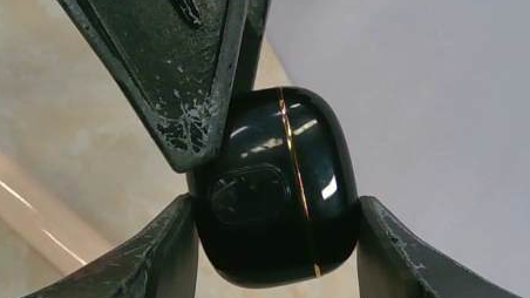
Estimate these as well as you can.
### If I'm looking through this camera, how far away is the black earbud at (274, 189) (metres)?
~0.129 metres

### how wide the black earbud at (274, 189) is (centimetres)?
~4.2 centimetres

